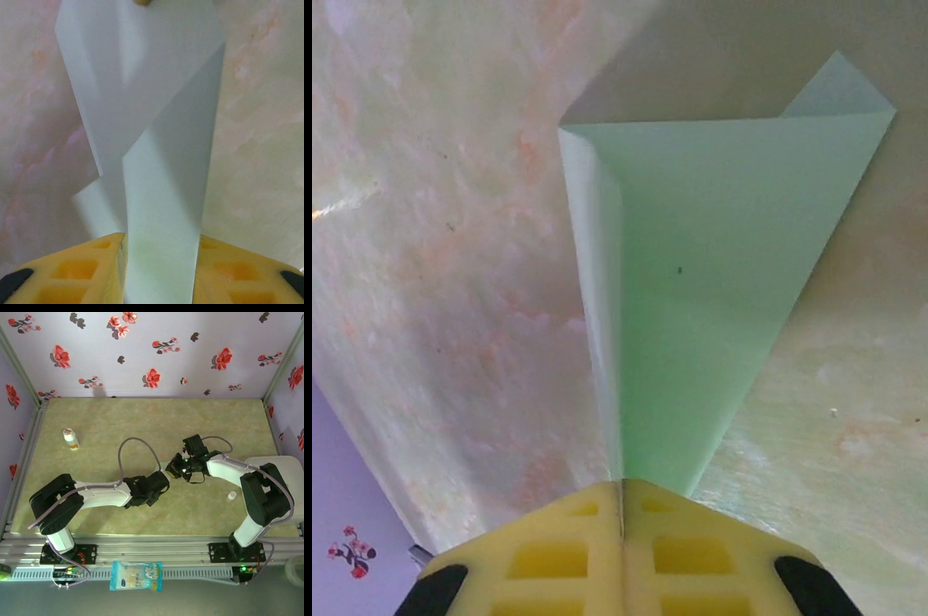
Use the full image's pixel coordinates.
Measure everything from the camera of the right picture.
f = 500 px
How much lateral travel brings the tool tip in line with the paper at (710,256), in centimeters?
2.2 centimeters right.
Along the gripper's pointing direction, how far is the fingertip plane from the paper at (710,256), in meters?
0.042 meters.
